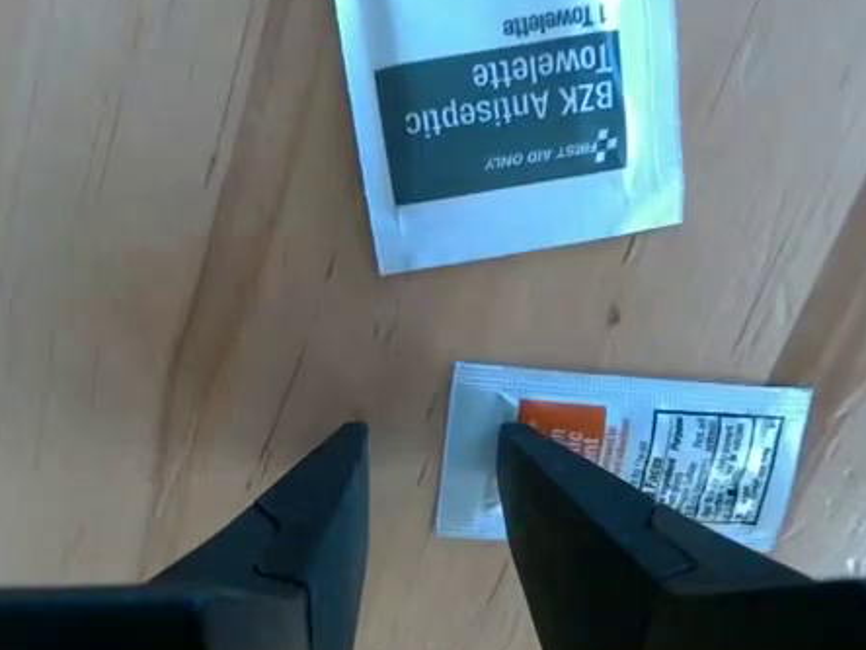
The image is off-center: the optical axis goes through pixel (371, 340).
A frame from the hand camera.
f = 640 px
Express the location of the white packet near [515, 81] relative to the camera as a 3D vector in centimetres, with the axes being x right, y forward, z up.
(1.9, 8.3, 3.4)

x, y, z in centimetres of the dark label relative to the camera (x right, y forward, z up)?
(1.7, 8.4, 3.0)

